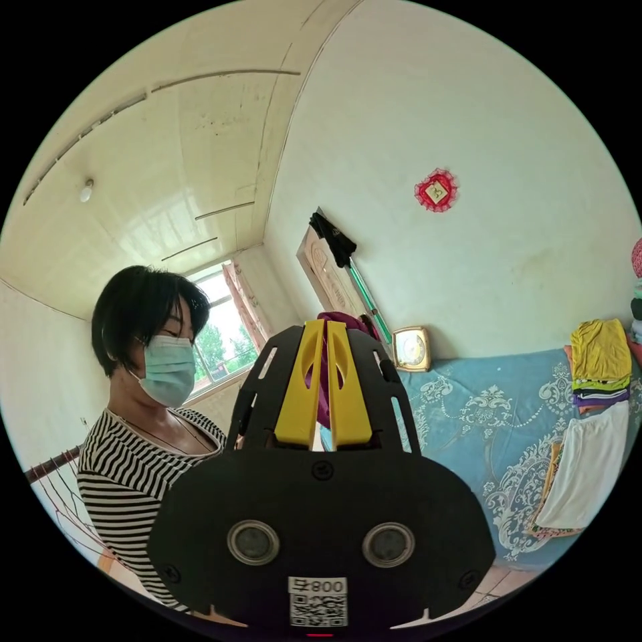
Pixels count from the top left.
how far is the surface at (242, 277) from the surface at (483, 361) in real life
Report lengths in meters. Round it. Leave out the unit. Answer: 4.19
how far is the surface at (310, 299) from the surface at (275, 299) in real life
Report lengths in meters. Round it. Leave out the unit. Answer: 1.10
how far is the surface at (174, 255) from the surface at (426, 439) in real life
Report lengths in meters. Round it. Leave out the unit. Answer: 4.22
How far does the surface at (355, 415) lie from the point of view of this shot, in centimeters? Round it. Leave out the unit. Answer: 7
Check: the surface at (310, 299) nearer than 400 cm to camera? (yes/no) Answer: yes
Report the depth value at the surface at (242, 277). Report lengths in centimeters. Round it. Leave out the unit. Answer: 376
